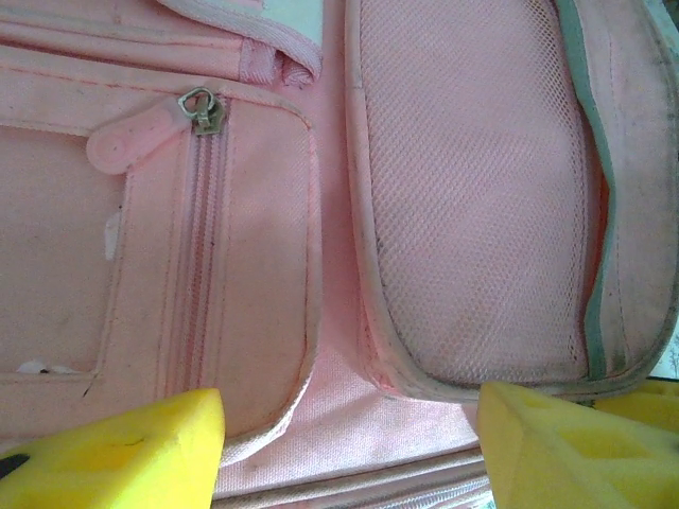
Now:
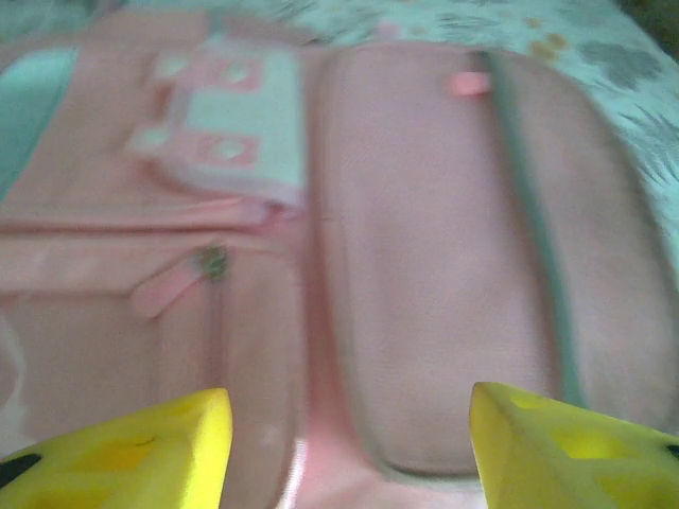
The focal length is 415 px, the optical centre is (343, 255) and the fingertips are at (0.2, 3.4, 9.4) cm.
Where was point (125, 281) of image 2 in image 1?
[78, 120]
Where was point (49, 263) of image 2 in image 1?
out of view
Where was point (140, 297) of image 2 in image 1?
[100, 144]
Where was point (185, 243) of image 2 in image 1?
[166, 81]
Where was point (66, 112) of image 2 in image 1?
out of view
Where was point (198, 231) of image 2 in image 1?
[186, 73]
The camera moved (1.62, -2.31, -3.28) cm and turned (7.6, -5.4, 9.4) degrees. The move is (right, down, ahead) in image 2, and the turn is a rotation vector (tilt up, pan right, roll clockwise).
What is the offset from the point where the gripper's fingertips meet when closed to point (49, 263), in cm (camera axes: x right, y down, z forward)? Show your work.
Same point in image 1: out of view, so can't triangulate
Estimated depth: about 16.8 cm
Right of the camera: about -12.1 cm
Down from the camera: about 0.3 cm
From the fingertips = (right, down, depth) - fingertips = (-12.1, 0.3, 16.8) - (0.2, 3.4, 9.4) = (-12.3, -3.1, 7.4) cm
Is that point where the fingertips would close? no
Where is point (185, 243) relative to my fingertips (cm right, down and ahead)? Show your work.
Same point in image 1: (166, 81)
Lens distortion: small
Corrected for the turn = (166, 81) rotated by (-7.6, 5.4, -9.4) degrees = (197, 173)
Parallax in y = 173 - 243 = -70 px
Pixels from centre = 173 - 255 = -82 px
Depth = (focal length * move down - pixels from centre * move ahead) / parallax = (415 * (-2.31) - (-82) * (-3.28)) / (-70) = (-958.65 - 268.96) / (-70) = -1227.61 / (-70) = 17.5 cm
Right of the camera = (x - centre x) * depth / focal length = (185 - 343) * 17.5 / 415 = -6.7 cm
Down from the camera = (y - centre y) * depth / focal length = (243 - 255) * 17.5 / 415 = -0.5 cm
From the fingertips = (right, down, depth) - fingertips = (-6.7, -0.5, 17.5) - (0.2, 3.4, 9.4) = (-6.9, -3.9, 8.1) cm
Is that point where the fingertips would close? no
